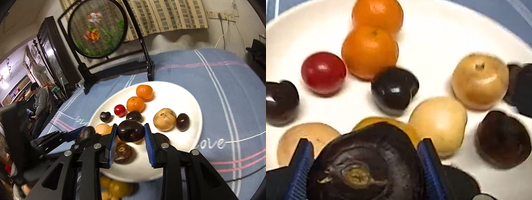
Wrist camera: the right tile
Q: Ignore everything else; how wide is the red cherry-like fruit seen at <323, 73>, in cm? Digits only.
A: 3.4
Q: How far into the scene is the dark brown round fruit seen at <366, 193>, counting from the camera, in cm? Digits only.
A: 9.5
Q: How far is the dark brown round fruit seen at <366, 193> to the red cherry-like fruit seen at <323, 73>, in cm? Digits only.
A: 12.5
